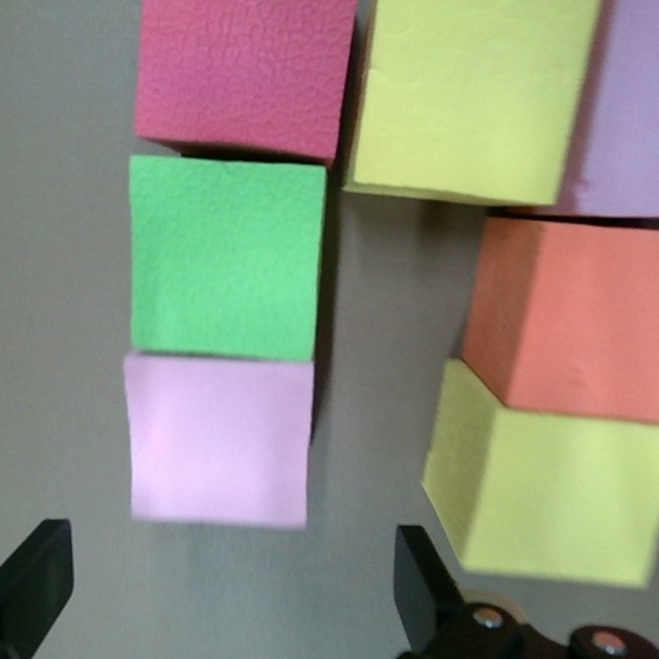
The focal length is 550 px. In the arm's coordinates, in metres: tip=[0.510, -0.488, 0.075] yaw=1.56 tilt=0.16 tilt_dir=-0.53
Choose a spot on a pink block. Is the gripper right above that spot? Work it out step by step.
Pink block: pixel (238, 74)
Going straight down, the gripper lands at: (244, 511)
Offset right in the image: about 0.003 m
Offset up in the image: about 0.138 m
Image right, in the arm's axes = (cos(yaw), sin(yaw)) = (cos(1.56), sin(1.56)) = (0.011, 1.000)
Image up, in the arm's axes = (-sin(yaw), cos(yaw)) = (-1.000, 0.011)
Move = offset right * image right + offset up * image up = 0.003 * (0.011, 1.000) + 0.138 * (-1.000, 0.011) = (-0.138, 0.005) m
Goal = tip + move = (0.510, -0.488) + (-0.138, 0.005) = (0.372, -0.483) m
Distance to move = sqrt((-0.138)^2 + 0.005^2) = 0.138 m
Lined up (within 0.02 m)? 0.138 >= 0.02, so no
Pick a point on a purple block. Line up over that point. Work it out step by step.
Purple block: pixel (218, 425)
Going straight down, the gripper lands at: (244, 511)
Offset right in the image: about -0.007 m
Offset up in the image: about 0.031 m
Image right, in the arm's axes = (cos(yaw), sin(yaw)) = (cos(1.56), sin(1.56)) = (0.011, 1.000)
Image up, in the arm's axes = (-sin(yaw), cos(yaw)) = (-1.000, 0.011)
Move = offset right * image right + offset up * image up = -0.007 * (0.011, 1.000) + 0.031 * (-1.000, 0.011) = (-0.031, -0.007) m
Goal = tip + move = (0.510, -0.488) + (-0.031, -0.007) = (0.479, -0.495) m
Distance to move = sqrt((-0.031)^2 + (-0.007)^2) = 0.032 m
Lined up to begin with (within 0.02 m)? 0.032 >= 0.02, so no
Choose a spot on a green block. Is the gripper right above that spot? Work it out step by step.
Green block: pixel (226, 233)
Going straight down, the gripper lands at: (244, 511)
Offset right in the image: about -0.003 m
Offset up in the image: about 0.093 m
Image right, in the arm's axes = (cos(yaw), sin(yaw)) = (cos(1.56), sin(1.56)) = (0.011, 1.000)
Image up, in the arm's axes = (-sin(yaw), cos(yaw)) = (-1.000, 0.011)
Move = offset right * image right + offset up * image up = -0.003 * (0.011, 1.000) + 0.093 * (-1.000, 0.011) = (-0.093, -0.002) m
Goal = tip + move = (0.510, -0.488) + (-0.093, -0.002) = (0.417, -0.490) m
Distance to move = sqrt((-0.093)^2 + (-0.002)^2) = 0.093 m
Lined up (within 0.02 m)? 0.093 >= 0.02, so no
